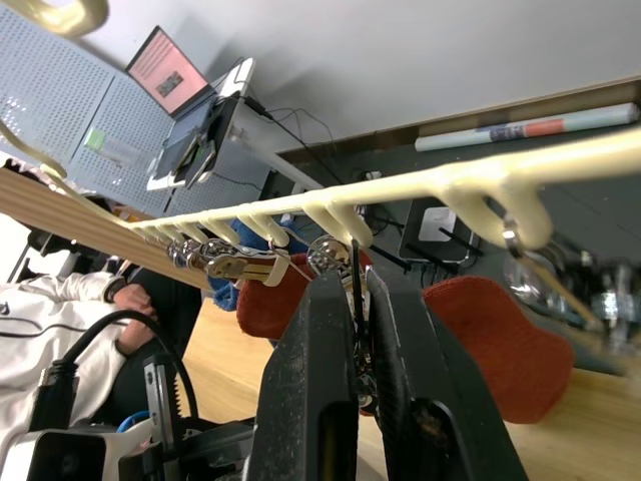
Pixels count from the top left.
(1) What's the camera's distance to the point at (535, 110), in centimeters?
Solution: 109.9 cm
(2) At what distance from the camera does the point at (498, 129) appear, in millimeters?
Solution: 1162 mm
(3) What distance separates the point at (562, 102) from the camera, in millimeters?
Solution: 1041 mm
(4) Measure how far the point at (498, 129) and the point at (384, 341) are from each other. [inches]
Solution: 49.3 in
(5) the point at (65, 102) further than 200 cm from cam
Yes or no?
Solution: no
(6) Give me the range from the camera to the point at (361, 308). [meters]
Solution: 0.090 m
